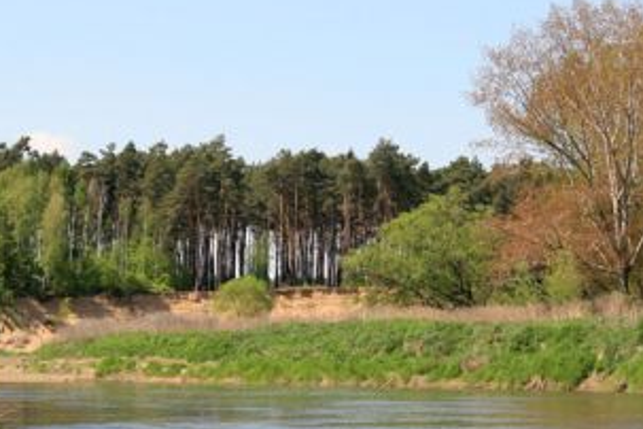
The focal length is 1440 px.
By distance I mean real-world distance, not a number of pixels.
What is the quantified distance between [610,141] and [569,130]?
2.68m

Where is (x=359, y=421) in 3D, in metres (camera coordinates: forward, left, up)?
(35.37, -0.92, -5.03)

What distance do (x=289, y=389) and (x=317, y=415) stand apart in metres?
17.4

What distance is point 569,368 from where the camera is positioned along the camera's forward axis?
5134cm

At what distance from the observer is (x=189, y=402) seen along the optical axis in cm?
4577

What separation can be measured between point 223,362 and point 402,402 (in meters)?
21.0

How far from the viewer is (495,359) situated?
54.4m

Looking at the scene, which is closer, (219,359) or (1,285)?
(1,285)

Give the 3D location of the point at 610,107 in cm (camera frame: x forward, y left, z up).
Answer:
(6345, -1254, 467)

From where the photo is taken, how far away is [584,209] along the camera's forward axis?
6547 centimetres

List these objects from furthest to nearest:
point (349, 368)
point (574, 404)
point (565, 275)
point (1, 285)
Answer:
point (565, 275)
point (349, 368)
point (574, 404)
point (1, 285)

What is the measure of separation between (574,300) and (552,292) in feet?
24.5

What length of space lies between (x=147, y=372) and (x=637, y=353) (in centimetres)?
2428

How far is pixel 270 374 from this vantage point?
6130 centimetres

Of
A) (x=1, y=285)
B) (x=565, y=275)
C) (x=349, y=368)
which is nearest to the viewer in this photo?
(x=1, y=285)

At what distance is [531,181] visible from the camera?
7319 cm

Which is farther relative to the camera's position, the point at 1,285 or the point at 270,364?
the point at 270,364

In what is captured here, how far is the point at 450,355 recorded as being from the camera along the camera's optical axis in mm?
56282

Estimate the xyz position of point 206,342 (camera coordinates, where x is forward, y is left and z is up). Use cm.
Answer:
(6731, 535, -599)

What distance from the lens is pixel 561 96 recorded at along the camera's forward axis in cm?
6434

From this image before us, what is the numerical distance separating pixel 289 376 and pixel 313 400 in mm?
13583

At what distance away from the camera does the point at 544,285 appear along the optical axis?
78737mm
